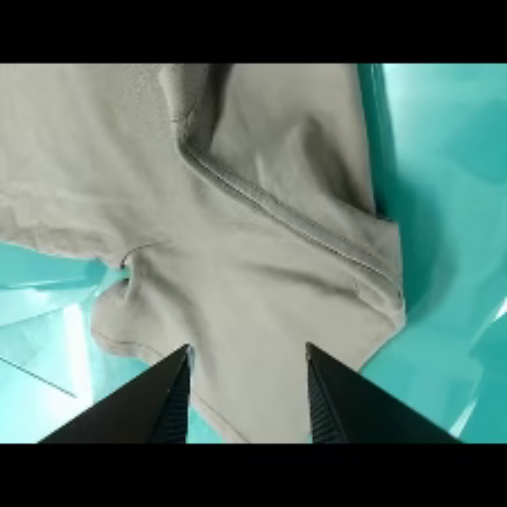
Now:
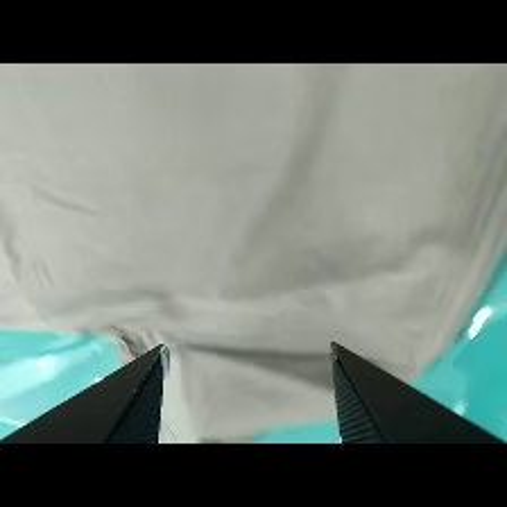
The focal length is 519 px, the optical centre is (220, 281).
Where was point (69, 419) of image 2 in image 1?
on the gripper
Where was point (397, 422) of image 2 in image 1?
on the gripper
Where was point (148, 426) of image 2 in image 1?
on the gripper
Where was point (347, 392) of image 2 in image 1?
on the gripper
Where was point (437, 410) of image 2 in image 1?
on the gripper
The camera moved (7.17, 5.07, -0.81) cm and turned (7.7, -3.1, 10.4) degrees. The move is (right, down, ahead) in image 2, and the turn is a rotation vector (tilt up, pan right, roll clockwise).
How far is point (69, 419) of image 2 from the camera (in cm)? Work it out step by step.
Same point in image 1: it moves with the camera, so can't triangulate
Depth by eye ≈ 11.4 cm
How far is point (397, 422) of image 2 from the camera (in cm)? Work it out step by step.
Same point in image 1: it moves with the camera, so can't triangulate
Depth by eye ≈ 11.2 cm
